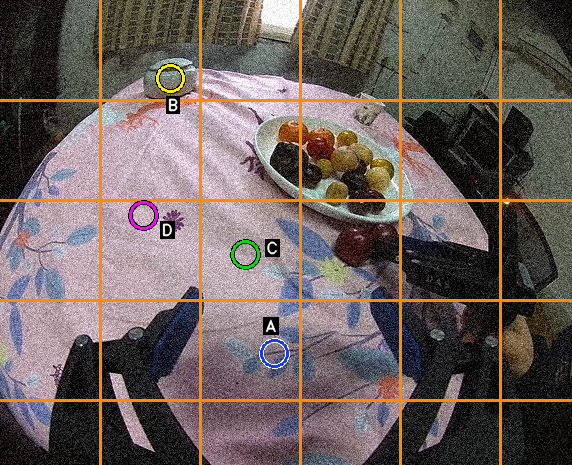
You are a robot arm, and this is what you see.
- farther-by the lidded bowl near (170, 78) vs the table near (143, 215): 16 centimeters
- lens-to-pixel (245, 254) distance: 20 centimeters
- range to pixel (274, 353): 15 centimeters
